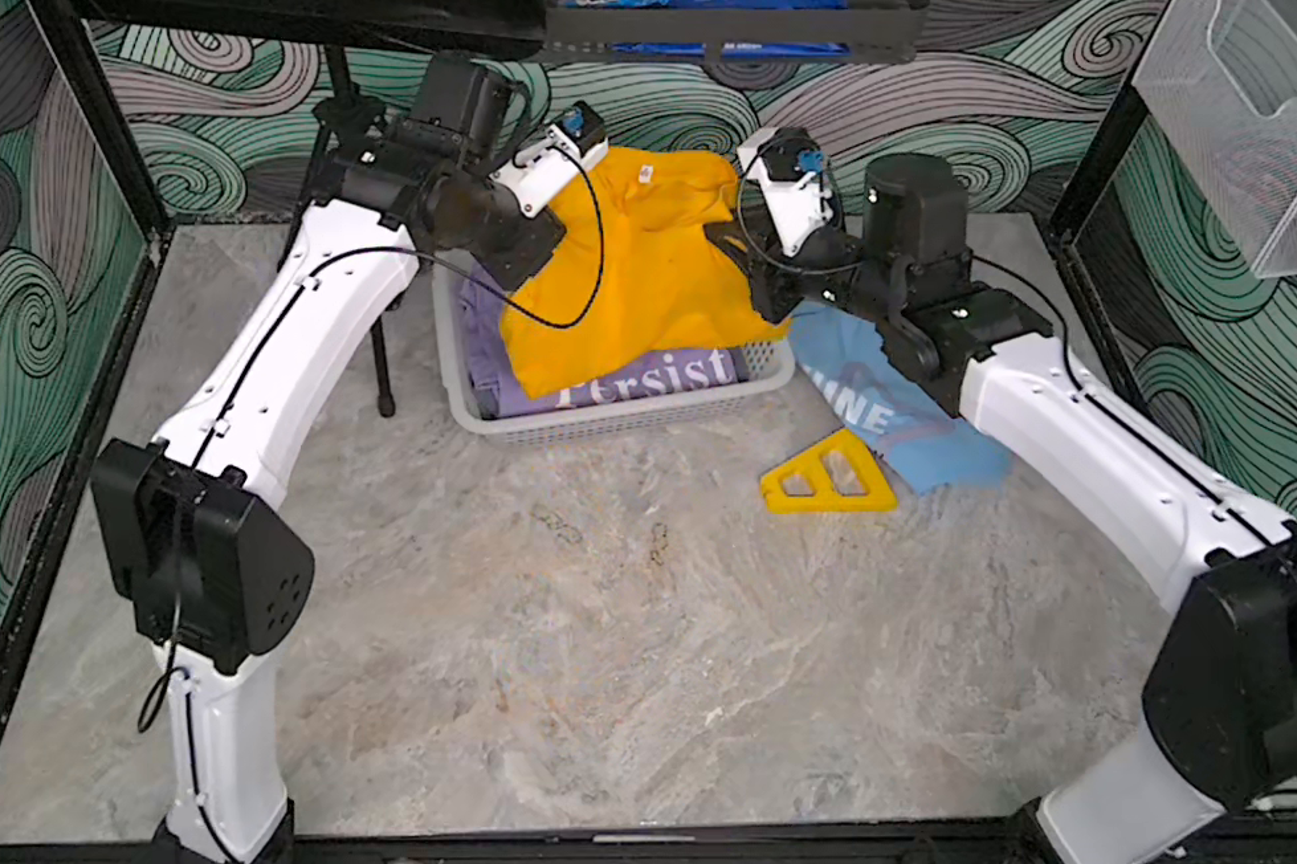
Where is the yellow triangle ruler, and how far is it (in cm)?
(839, 473), 99.8 cm
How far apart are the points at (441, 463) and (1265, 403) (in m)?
0.821
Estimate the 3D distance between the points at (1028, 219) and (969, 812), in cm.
74.5
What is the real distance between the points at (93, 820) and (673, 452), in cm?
61.0
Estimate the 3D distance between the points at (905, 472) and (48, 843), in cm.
83.3
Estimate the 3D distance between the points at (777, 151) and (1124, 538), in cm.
32.1
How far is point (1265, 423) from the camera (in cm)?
93.9
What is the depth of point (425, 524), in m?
0.964
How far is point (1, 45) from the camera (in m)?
0.961
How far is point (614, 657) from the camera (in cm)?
88.6
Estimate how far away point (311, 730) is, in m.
0.838
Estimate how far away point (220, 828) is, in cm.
61.2
